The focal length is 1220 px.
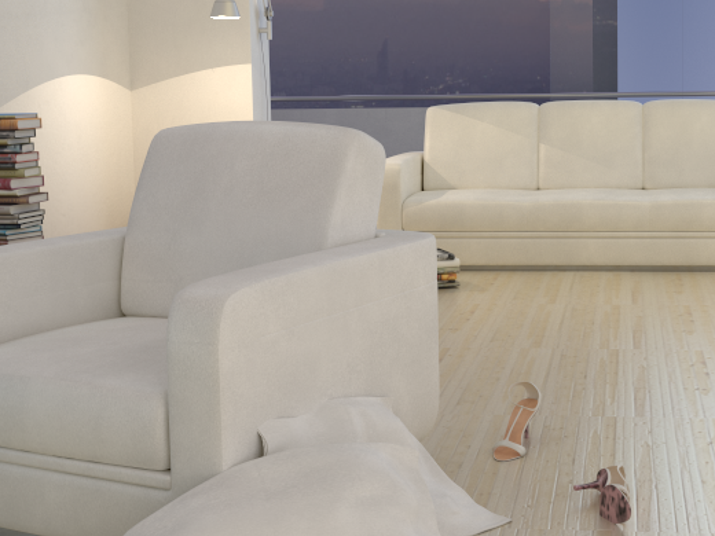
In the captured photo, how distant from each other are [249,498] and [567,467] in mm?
1033

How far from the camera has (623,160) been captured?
21.4 ft

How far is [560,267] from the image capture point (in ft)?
20.2

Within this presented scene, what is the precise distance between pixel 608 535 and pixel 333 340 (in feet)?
2.31

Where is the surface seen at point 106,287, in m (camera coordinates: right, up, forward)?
(-0.62, -0.05, 3.14)

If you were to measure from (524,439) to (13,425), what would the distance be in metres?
1.33

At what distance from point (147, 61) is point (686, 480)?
4.91 meters

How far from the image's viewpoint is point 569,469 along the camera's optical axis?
2.98 metres

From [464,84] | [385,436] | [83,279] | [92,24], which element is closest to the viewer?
[385,436]

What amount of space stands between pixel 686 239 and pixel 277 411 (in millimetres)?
3980

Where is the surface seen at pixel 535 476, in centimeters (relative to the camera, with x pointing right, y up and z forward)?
(43, -50, 294)

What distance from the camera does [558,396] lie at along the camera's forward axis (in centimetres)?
368

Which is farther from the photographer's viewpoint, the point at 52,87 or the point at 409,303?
the point at 52,87

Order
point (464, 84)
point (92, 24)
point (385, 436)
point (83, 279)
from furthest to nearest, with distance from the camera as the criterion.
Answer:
point (464, 84)
point (92, 24)
point (83, 279)
point (385, 436)

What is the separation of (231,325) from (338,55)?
1213 cm

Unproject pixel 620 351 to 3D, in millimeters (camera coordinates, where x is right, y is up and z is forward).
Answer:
(929, -296, 4261)

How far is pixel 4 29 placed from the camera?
5.70 m

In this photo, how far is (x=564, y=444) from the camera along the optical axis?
319cm

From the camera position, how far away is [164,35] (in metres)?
6.99

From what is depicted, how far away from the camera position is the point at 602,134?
21.5ft

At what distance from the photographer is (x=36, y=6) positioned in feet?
19.6

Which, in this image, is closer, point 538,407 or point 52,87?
point 538,407

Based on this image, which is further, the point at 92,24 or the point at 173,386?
the point at 92,24
